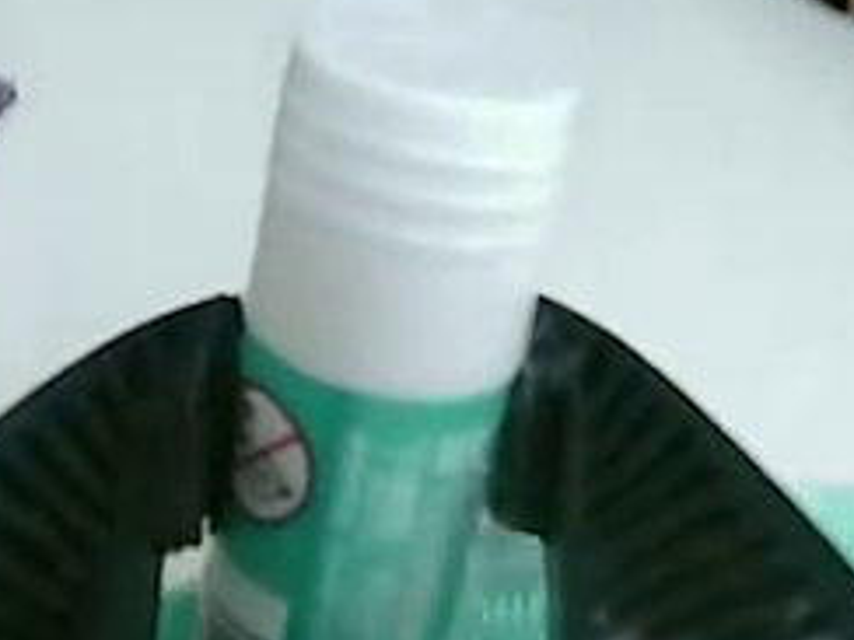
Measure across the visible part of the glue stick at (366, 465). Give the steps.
Actual size ~ 2.0 cm
Edges: (241, 440), (481, 488)
Size in the image = sqrt((481 - 241)**2 + (488 - 440)**2) = 245 px
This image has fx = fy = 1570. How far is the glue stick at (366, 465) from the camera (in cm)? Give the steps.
Depth = focal length * actual size / size in the image = 1570 * 2.0 / 245 = 12.8 cm
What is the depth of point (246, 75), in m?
0.53
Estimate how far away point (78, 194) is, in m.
0.48
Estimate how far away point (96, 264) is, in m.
0.46
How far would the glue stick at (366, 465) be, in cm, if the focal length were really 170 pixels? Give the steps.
Depth = focal length * actual size / size in the image = 170 * 2.0 / 245 = 1.4 cm
